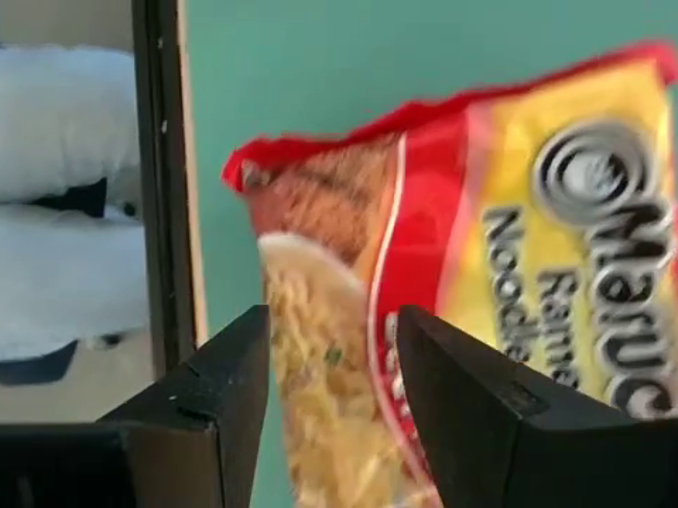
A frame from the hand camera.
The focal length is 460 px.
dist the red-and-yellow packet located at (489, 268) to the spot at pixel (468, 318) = 1.3 centimetres
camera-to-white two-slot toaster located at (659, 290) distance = no white two-slot toaster visible
